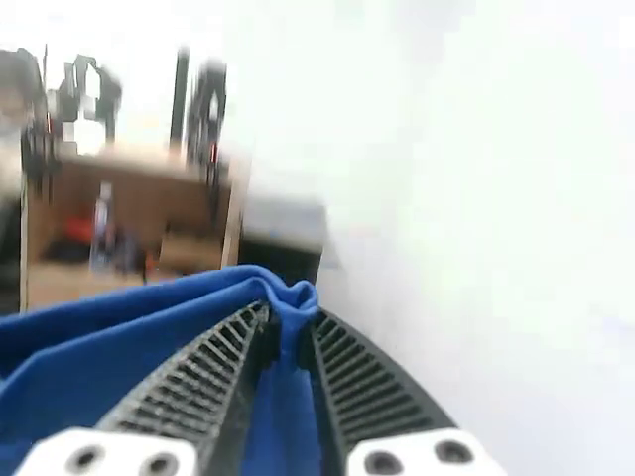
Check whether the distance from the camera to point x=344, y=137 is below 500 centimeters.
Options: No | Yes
Yes
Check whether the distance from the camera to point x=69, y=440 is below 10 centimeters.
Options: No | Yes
Yes
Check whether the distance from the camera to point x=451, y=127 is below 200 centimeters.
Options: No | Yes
Yes
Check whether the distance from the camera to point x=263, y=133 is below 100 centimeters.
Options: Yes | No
No
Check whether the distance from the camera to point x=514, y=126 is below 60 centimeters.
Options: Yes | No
No
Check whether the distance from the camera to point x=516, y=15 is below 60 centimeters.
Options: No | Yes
No
